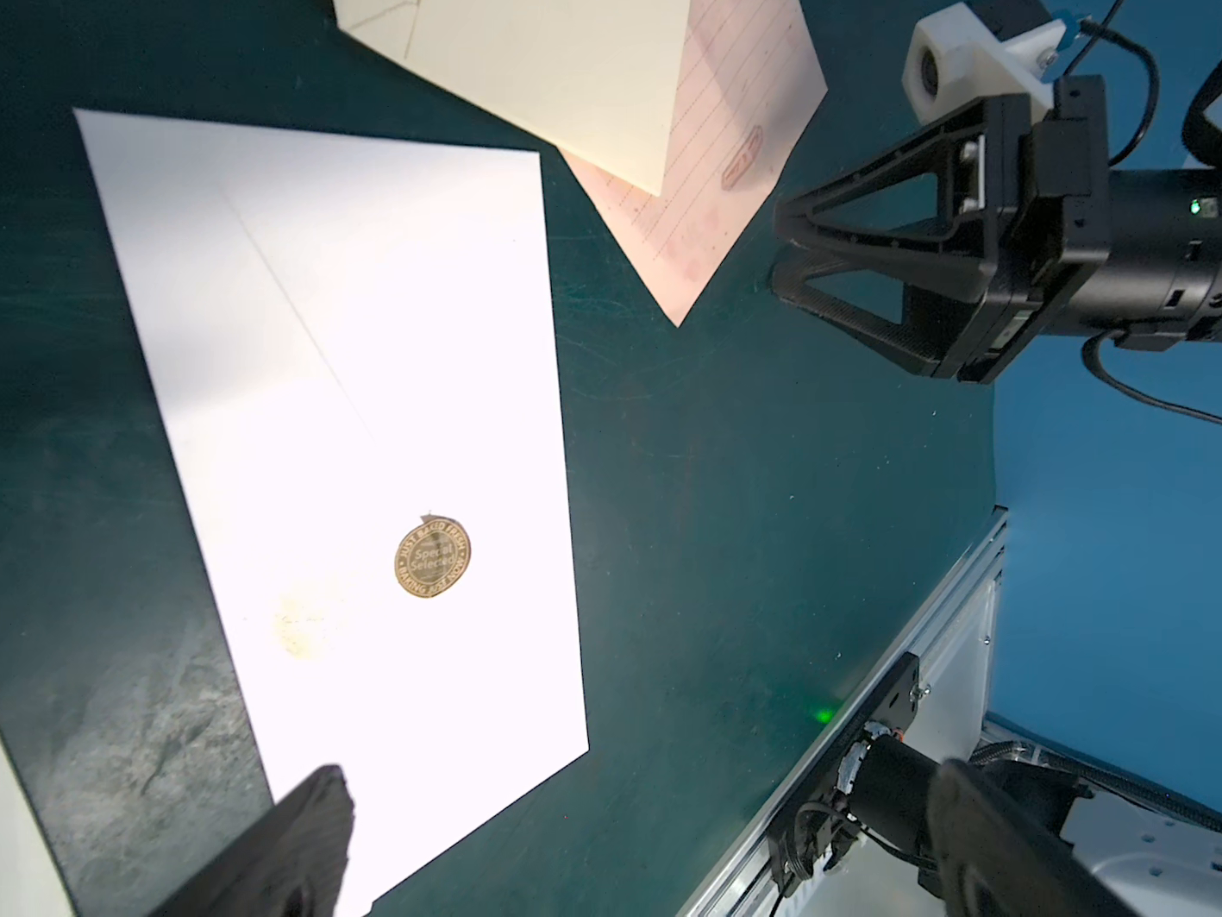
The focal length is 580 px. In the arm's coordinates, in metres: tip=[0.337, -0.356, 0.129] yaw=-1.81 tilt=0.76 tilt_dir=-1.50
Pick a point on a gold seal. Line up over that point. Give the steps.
Gold seal: at (435, 552)
Spot straight below the gripper: (392, 547)
Offset right in the picture: about 0.013 m
Offset up in the picture: about -0.006 m
Picture right, in the arm's axes = (cos(yaw), sin(yaw)) = (cos(-1.81), sin(-1.81)) = (-0.237, -0.972)
Picture up, in the arm's axes = (-sin(yaw), cos(yaw)) = (0.972, -0.237)
Move = offset right * picture right + offset up * picture up = 0.013 * (-0.237, -0.972) + (-0.006) * (0.972, -0.237) = (-0.009, -0.011) m
Goal = tip + move = (0.337, -0.356) + (-0.009, -0.011) = (0.328, -0.367) m
Distance to move = sqrt((-0.009)^2 + (-0.011)^2) = 0.014 m
Already lined up (within 0.02 m)? 0.014 < 0.02, so yes
